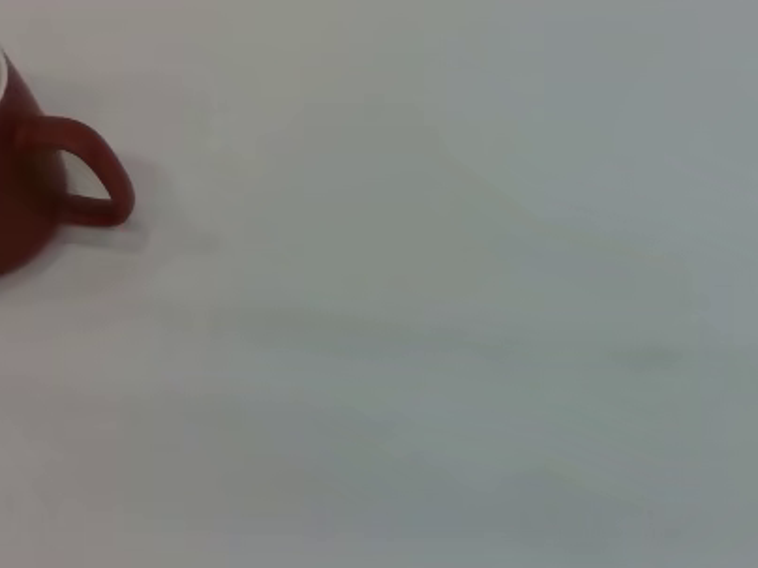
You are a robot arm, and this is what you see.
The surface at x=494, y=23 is 0 mm above the tabletop.
